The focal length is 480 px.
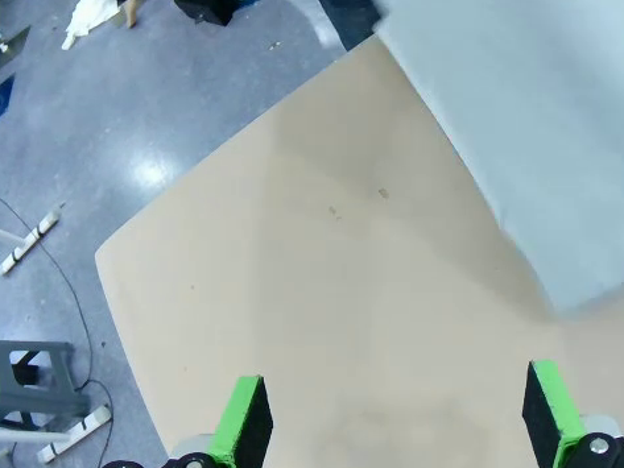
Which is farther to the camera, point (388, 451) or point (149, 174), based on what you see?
point (149, 174)

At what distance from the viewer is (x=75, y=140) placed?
2.109m

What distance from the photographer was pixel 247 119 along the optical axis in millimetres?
1726

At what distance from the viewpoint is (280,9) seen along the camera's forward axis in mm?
1840

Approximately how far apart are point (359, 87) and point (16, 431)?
5.404ft

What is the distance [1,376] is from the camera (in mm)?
1359

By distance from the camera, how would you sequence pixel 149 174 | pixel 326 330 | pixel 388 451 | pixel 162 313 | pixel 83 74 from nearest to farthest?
pixel 388 451 < pixel 326 330 < pixel 162 313 < pixel 149 174 < pixel 83 74

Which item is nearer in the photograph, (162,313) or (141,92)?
(162,313)

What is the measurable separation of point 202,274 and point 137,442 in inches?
51.17

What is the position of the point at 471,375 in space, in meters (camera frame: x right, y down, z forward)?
(0.146, 0.131, 0.409)

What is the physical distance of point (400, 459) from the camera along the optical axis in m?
0.411

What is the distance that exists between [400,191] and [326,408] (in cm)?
23.3

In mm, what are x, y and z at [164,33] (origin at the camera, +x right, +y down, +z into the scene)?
(-721, -953, 2075)

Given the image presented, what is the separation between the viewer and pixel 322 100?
553 millimetres

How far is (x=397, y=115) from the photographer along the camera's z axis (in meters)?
0.511

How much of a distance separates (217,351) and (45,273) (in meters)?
1.812

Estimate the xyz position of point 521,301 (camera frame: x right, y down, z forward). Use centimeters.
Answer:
(19.4, 6.3, 41.0)

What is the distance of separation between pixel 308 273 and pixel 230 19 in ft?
5.807

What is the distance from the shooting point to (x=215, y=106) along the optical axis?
1.807 m

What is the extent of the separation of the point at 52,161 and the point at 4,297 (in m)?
0.725

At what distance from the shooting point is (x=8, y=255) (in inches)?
82.35

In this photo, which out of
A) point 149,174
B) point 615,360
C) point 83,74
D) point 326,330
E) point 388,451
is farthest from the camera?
point 83,74

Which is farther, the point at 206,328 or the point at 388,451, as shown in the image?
the point at 206,328
